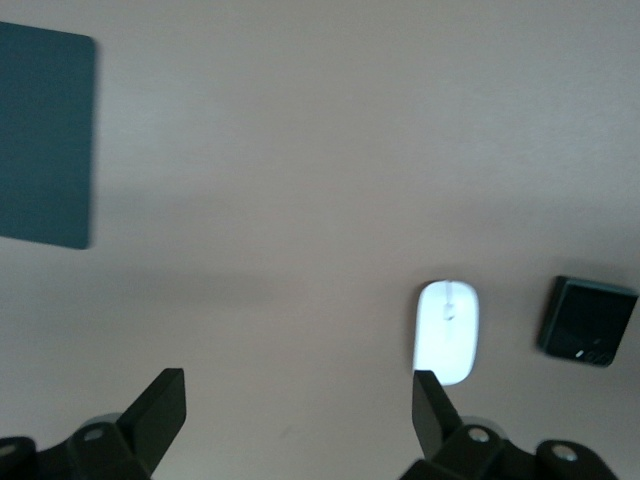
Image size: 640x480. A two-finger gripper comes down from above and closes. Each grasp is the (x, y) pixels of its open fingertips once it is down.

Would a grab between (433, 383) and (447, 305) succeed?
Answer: No

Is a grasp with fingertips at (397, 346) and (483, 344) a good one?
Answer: Yes

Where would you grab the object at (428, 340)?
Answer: [[403, 328], [480, 331]]

